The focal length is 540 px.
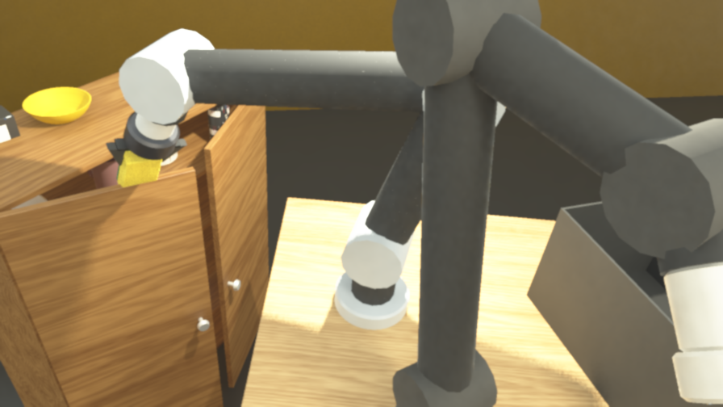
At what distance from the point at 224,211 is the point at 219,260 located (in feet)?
0.408

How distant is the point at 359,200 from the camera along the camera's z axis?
94.58 inches

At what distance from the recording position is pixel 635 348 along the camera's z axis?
82.3 centimetres

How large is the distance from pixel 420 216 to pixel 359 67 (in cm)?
25.4

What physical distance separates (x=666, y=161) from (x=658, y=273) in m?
0.833

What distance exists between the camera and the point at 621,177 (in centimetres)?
45.3

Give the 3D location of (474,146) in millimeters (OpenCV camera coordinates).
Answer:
(113, -57, 542)

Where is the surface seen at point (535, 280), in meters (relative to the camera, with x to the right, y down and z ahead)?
(0.333, 0.147, 1.043)

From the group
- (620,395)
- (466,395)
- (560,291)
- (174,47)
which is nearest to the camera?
(466,395)

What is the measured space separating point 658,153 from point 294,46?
253.9 cm

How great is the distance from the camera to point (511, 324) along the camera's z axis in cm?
101.5

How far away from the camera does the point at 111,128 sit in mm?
1138

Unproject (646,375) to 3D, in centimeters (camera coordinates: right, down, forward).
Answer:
(42.3, 25.4, 80.8)

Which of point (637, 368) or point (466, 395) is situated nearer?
point (466, 395)

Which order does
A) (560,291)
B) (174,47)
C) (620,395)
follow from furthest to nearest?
(560,291), (620,395), (174,47)

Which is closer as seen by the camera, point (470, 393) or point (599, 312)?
point (470, 393)

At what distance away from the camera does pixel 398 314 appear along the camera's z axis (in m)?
0.972

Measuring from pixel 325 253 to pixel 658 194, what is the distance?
766mm

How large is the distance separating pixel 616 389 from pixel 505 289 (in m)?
0.275

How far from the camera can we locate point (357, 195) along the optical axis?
95.80 inches

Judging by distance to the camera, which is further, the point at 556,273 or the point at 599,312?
the point at 556,273

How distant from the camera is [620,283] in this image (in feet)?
2.739

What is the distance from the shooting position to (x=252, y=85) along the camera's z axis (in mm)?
759
